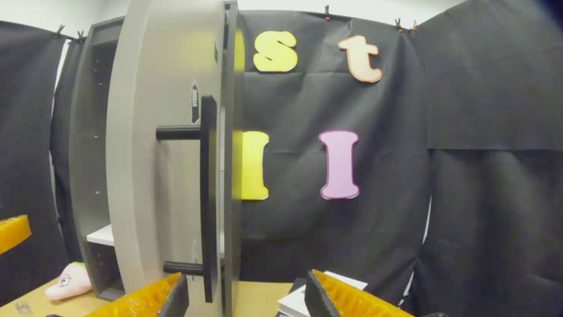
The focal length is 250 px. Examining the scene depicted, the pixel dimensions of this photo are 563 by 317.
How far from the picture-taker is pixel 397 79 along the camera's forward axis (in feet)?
2.218

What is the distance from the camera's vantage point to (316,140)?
69.5 cm

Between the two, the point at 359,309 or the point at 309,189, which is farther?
the point at 309,189

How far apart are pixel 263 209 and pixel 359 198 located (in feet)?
0.925

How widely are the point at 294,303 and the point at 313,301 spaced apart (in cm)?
40.8

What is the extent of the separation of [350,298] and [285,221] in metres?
0.584

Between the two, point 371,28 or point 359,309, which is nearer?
point 359,309

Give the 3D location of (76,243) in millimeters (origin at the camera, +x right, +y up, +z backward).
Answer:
(-721, -327, -585)

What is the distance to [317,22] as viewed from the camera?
0.714m

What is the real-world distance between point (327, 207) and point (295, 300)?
0.310m

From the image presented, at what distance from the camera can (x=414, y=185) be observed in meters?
0.671

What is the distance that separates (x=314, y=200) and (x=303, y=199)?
0.031 m

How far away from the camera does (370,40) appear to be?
2.252 feet

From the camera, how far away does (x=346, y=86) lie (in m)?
0.696

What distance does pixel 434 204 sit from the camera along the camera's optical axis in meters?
0.643

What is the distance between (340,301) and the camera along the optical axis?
0.100 meters

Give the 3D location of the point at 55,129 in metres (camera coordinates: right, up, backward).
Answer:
(-0.761, 0.144, -0.563)

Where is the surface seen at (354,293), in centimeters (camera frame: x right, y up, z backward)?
(4.1, -7.6, -10.4)

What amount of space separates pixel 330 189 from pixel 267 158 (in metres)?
0.206

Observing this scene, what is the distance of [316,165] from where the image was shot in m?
0.685
